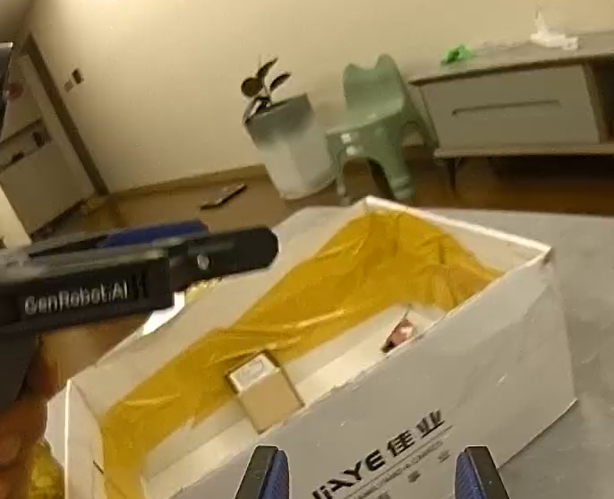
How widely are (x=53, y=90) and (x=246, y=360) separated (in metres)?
5.74

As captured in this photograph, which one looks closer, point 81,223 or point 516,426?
point 516,426

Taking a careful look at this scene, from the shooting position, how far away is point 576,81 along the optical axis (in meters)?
1.36

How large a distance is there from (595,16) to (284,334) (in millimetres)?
1613

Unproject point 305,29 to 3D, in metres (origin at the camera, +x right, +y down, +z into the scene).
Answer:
(-0.025, -1.038, 2.458)

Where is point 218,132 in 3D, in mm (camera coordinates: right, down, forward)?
(-566, -751, 3448)

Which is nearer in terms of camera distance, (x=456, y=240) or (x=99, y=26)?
(x=456, y=240)

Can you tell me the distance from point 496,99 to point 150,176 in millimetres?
3500

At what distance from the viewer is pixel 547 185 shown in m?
1.70

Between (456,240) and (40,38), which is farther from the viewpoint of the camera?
(40,38)

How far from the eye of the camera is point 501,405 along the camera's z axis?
295 mm

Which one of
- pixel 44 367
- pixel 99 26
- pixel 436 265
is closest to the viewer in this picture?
pixel 44 367

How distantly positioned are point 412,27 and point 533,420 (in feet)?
6.62

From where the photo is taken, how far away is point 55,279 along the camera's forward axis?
0.16 metres

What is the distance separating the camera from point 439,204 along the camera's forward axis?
192.7cm

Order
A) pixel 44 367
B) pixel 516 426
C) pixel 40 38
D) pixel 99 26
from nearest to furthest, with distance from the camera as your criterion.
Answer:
pixel 44 367 → pixel 516 426 → pixel 99 26 → pixel 40 38

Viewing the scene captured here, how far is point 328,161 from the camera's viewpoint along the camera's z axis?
2.63m

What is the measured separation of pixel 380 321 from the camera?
1.689 feet

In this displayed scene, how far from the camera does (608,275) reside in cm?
43.8

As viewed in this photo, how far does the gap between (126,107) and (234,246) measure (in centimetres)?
442.8

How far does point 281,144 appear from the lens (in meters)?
2.52

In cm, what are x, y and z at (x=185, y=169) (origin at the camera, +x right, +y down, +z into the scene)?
(-90.5, -60.2, 403.3)

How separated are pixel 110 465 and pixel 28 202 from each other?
5.80 meters
